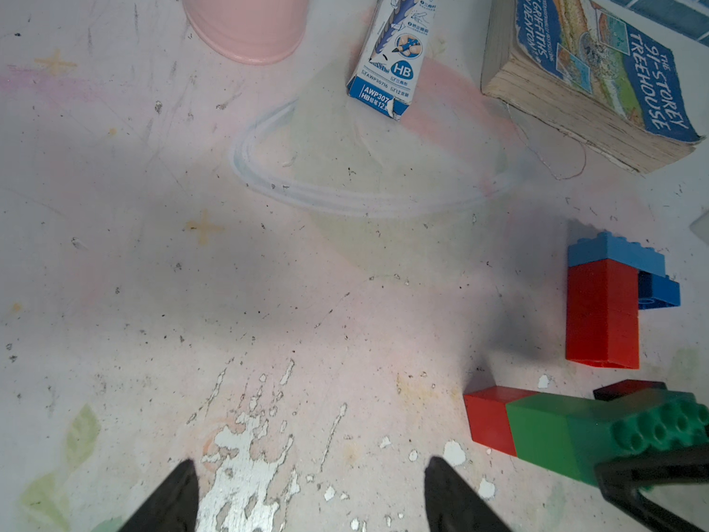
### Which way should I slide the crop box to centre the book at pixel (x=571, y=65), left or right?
Right.

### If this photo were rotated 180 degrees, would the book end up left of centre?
Yes.

